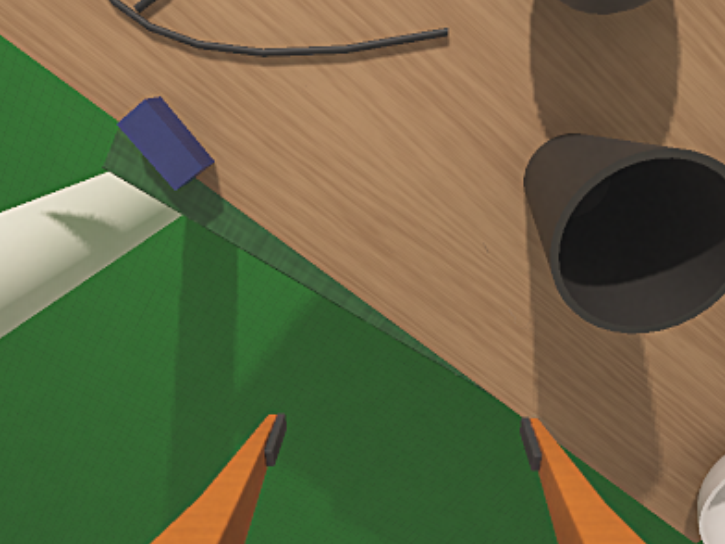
**Question:** How far off is the cup at <637, 228> from the block at <165, 141>?
**Answer:** 0.233 m

**Question:** Find the difference in distance from the camera, pixel <176, 95> versus the cup at <637, 228>.
**Answer:** 0.045 m

**Question:** How far into the scene is the block at <165, 141>, counting from the camera?
**Answer:** 0.262 m

**Question:** Need the closer of pixel <302, 461> and pixel <219, 80> to the camera.
**Answer:** pixel <219, 80>

**Question:** In three-dimensional space, how far apart are pixel <341, 36> and pixel <302, 461>?
**Answer:** 1.087 m

